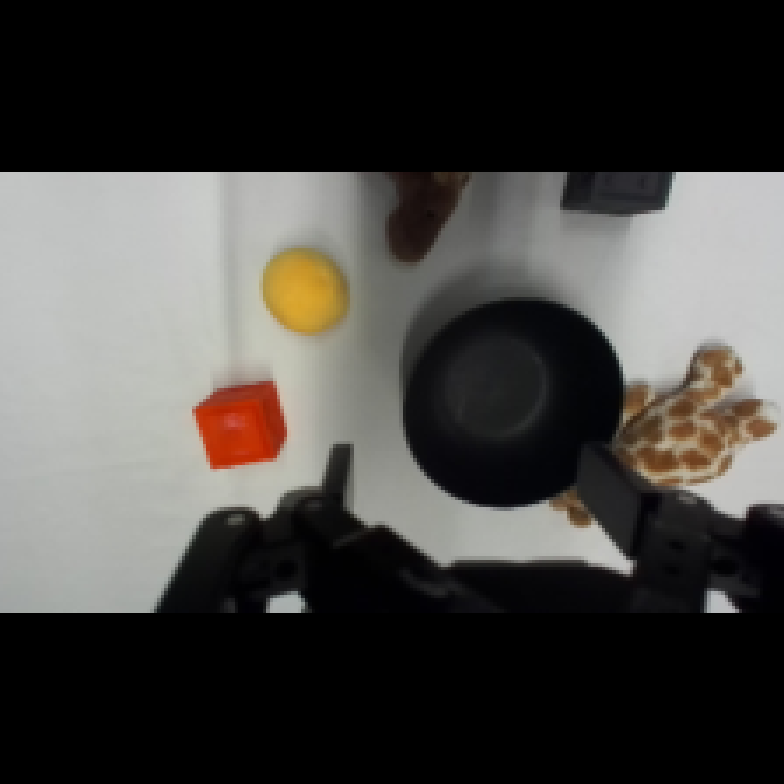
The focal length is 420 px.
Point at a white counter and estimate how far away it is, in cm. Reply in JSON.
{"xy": [106, 316], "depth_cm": 36.7}
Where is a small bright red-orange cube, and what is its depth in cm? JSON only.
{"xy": [239, 425], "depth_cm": 34.4}
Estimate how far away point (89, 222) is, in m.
0.345
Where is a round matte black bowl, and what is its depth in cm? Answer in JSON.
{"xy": [512, 400], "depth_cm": 39.2}
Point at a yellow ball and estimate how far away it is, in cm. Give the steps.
Pixel: (306, 288)
Edge pixels: (264, 292), (348, 292)
Span in the image = 348 - 264 = 84 px
Actual span ≈ 6.2 cm
Distance from the camera = focal length * actual span / span in the image = 420 * 6.2 / 84 = 31.0 cm
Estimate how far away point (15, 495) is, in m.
0.416
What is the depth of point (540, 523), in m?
0.439
